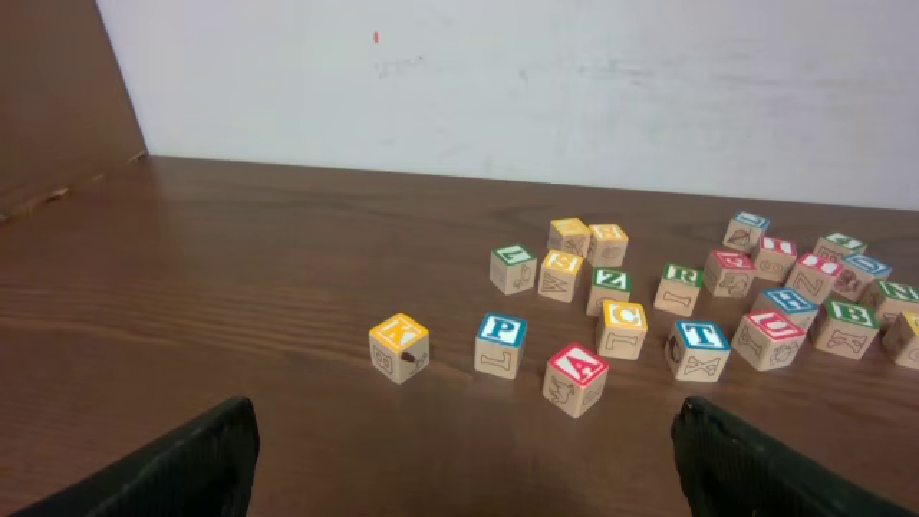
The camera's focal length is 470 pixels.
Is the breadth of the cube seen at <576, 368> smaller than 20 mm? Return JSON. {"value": false}
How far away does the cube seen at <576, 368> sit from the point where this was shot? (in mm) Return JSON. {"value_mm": 293}
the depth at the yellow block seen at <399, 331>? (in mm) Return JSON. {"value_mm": 317}
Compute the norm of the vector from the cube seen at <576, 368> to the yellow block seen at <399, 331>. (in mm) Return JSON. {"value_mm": 118}
